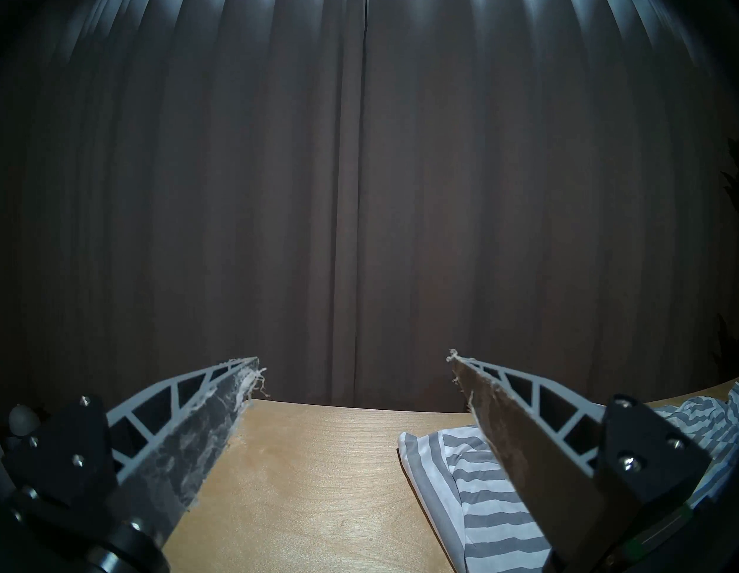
Q: The spot at pixel (321,417) — depth?
A. 0.265 m
B. 0.129 m
C. 0.379 m
D. 0.185 m
A: C
Q: I want to know how far the spot at pixel (518,29) is from the camera.
A. 1.622 m
B. 0.852 m
A: B
Q: From the camera's viewpoint, is the spot at pixel (416,261) closer in than the spot at pixel (168,513)?
A. Yes
B. No
A: B
Q: Please tell me the depth of the spot at pixel (308,140) as seen from the camera.
A. 0.887 m
B. 0.585 m
A: A
Q: How far does the camera sit from the spot at pixel (270,282)?
A. 0.487 m
B. 0.947 m
C. 1.844 m
A: B
Q: Quick one: depth of the spot at pixel (468,34)?
A. 0.863 m
B. 0.406 m
C. 1.833 m
A: A
Q: Roughly how far is the spot at pixel (308,140) from the spot at pixel (416,261) in the actual scene?
A. 0.338 m
B. 0.527 m
C. 0.217 m
D. 0.821 m
A: B
